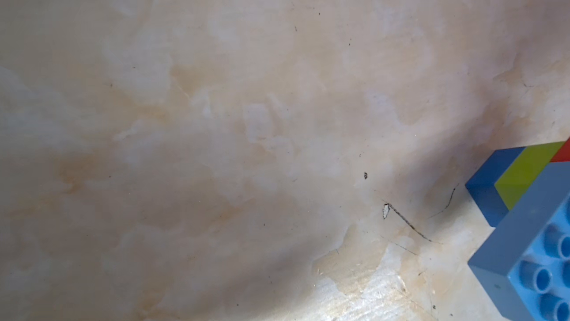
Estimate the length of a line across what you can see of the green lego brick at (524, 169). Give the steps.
Real size ≈ 3.5 cm
Edges: (501, 198), (546, 143)
Size in the image = sqrt((546 - 501)^2 + (198 - 143)^2) = 71 px
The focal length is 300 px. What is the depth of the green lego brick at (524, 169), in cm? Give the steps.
Depth = focal length * real size / size in the image = 300 * 3.5 / 71 = 14.8 cm
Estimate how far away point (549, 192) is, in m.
0.126
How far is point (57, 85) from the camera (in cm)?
11.5
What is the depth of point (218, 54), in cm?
13.2
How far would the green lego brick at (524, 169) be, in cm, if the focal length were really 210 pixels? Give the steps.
Depth = focal length * real size / size in the image = 210 * 3.5 / 71 = 10.4 cm
